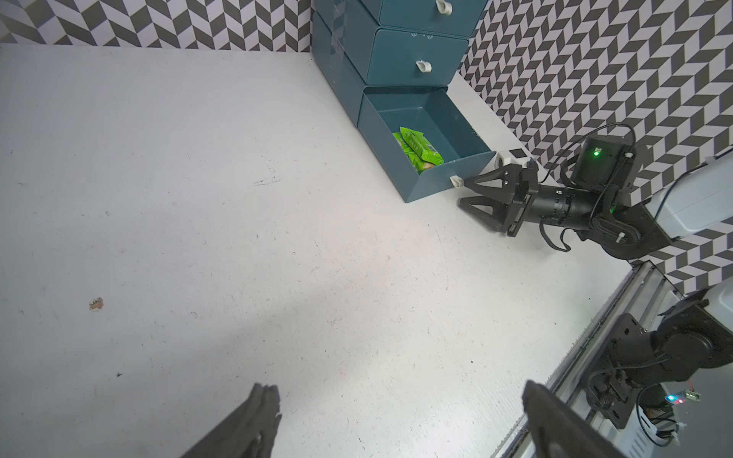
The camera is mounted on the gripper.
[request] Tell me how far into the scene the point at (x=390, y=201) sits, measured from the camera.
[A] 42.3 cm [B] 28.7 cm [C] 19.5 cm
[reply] [A] 42.3 cm
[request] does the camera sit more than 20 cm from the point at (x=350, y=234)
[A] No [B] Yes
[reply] [B] Yes
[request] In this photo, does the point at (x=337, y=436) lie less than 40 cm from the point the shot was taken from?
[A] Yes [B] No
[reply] [A] Yes
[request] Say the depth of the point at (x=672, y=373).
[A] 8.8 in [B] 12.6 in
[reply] [B] 12.6 in
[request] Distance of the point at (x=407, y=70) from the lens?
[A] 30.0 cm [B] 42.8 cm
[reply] [B] 42.8 cm
